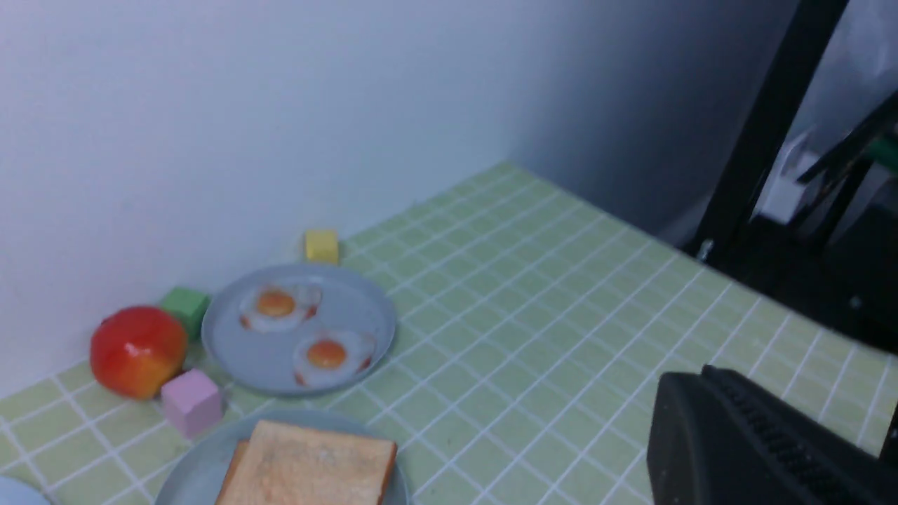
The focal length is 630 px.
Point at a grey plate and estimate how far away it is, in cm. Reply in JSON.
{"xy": [254, 355], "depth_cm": 61.6}
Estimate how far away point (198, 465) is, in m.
0.50
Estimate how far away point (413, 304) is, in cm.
72.7
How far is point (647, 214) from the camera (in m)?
1.74
